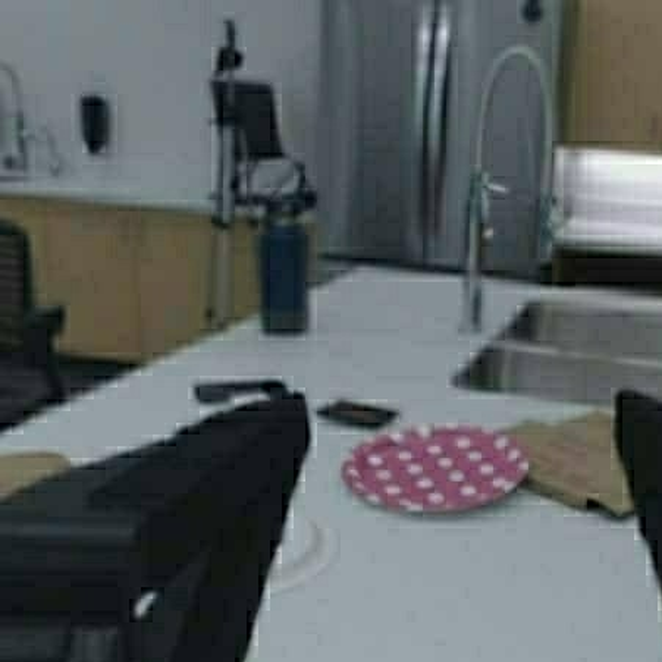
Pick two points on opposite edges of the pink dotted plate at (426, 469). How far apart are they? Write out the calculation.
Real size ≈ 20.6 cm
Opposite edges: (342, 472), (527, 466)
Apparent size = √((527 − 342)² + (472 − 466)²) = 185 px
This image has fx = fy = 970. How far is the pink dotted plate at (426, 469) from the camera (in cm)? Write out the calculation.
Distance = focal length × real size ÷ apparent size = 970 × 20.6 ÷ 185 = 108.0 cm
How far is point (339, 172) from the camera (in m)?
3.530
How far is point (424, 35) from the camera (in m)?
3.279
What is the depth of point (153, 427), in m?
1.227
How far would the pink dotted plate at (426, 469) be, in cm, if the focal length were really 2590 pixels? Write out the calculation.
Distance = focal length × real size ÷ apparent size = 2590 × 20.6 ÷ 185 = 288.4 cm
